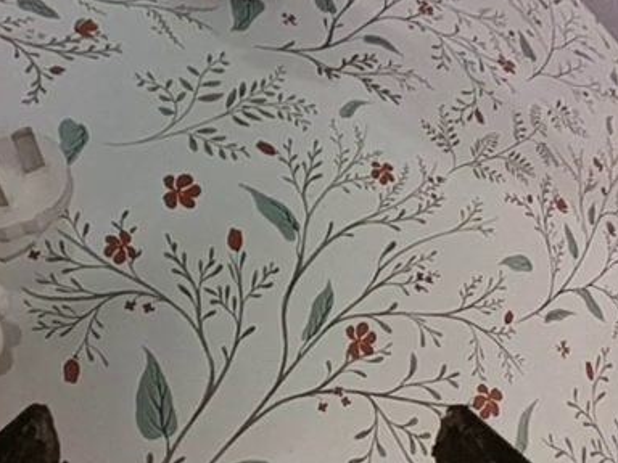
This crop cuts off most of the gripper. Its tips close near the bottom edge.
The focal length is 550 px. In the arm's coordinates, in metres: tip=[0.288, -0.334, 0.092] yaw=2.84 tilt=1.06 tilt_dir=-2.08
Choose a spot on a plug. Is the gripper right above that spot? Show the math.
Plug: at (16, 187)
Spot straight below the gripper: (150, 458)
Gap right in the image ~ -0.055 m
Gap up in the image ~ 0.068 m
Image right, in the arm's axes = (cos(yaw), sin(yaw)) = (cos(2.84), sin(2.84)) = (-0.955, 0.297)
Image up, in the arm's axes = (-sin(yaw), cos(yaw)) = (-0.297, -0.955)
Move = gap right * image right + gap up * image up = -0.055 * (-0.955, 0.297) + 0.068 * (-0.297, -0.955) = (0.032, -0.081) m
New position = tip + move = (0.288, -0.334) + (0.032, -0.081) = (0.320, -0.415) m
Distance to move = sqrt(0.032**2 + (-0.081)**2) = 0.087 m
Lined up (within 0.02 m)? 0.087 >= 0.02, so no
